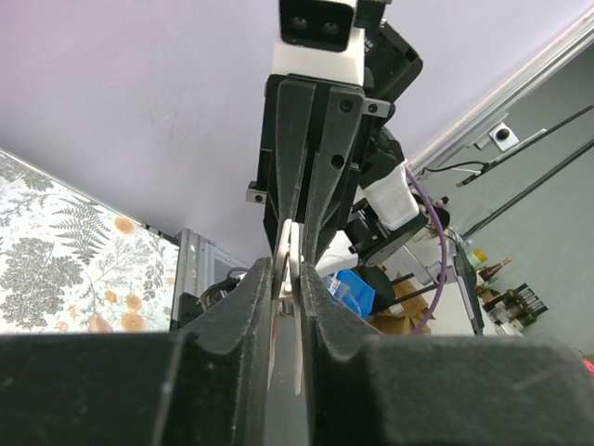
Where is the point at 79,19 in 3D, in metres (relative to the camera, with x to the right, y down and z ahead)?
(-0.324, -0.317, 0.553)

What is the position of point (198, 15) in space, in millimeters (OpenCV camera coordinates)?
(-145, -334, 572)

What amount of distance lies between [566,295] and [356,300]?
184.0cm

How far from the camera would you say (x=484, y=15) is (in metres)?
0.63

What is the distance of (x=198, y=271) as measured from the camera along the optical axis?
2.548 ft

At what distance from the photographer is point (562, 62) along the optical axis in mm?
684

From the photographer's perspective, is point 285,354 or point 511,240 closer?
point 285,354

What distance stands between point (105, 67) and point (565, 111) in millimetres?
3032

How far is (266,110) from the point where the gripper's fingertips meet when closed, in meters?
0.13

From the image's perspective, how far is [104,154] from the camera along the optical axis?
27.12 inches

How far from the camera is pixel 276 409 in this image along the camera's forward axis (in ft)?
2.22

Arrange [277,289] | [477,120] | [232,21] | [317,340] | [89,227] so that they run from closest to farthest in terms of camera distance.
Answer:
[317,340], [277,289], [232,21], [89,227], [477,120]

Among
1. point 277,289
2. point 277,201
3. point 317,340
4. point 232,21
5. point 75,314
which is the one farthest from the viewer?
point 232,21

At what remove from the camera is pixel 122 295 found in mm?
598

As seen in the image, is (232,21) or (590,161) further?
(590,161)

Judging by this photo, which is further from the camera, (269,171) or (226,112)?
(226,112)

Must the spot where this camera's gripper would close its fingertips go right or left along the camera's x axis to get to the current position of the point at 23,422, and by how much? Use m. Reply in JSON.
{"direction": "left", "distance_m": 0.020}

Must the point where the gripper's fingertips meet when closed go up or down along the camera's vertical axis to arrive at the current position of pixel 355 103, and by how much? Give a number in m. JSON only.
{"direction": "up", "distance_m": 0.090}

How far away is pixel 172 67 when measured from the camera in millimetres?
614

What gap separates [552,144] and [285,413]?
9.204ft

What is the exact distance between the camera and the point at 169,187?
2.486ft

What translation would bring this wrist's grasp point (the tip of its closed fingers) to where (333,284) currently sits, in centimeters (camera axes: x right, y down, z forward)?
(11.3, 13.0, 77.7)

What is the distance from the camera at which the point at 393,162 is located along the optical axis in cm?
36.0

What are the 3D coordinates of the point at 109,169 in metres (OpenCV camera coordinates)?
(-0.353, -0.111, 0.710)

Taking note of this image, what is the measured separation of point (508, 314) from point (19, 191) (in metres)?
2.48

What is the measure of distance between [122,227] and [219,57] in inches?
14.35

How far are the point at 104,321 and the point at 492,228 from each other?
8.814 feet
